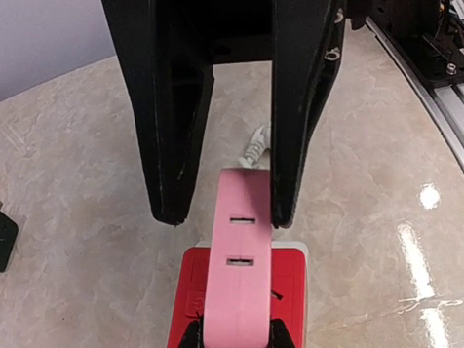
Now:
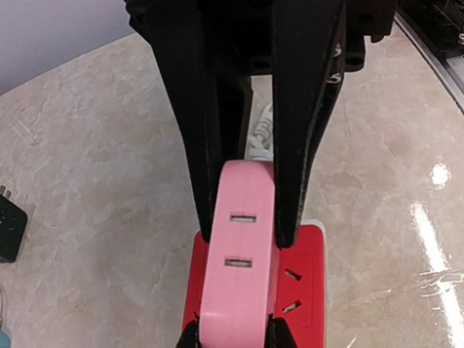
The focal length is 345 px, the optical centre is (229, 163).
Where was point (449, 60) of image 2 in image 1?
[437, 90]
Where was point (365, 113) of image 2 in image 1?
[350, 141]
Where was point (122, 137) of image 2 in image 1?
[113, 155]
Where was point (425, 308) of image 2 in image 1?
[400, 333]
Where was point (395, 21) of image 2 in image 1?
[385, 50]
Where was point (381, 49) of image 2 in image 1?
[370, 77]
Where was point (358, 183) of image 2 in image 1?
[340, 211]
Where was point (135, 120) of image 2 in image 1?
[127, 138]
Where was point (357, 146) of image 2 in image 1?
[341, 174]
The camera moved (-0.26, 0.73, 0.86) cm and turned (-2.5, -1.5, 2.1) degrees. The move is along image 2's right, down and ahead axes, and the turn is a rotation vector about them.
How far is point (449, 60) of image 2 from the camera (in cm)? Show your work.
In image 1: (437, 90)
Lens distortion: too large to triangulate
Depth ≈ 28.4 cm
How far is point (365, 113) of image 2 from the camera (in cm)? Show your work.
In image 1: (350, 141)
Lens distortion: too large to triangulate
Depth ≈ 28.0 cm
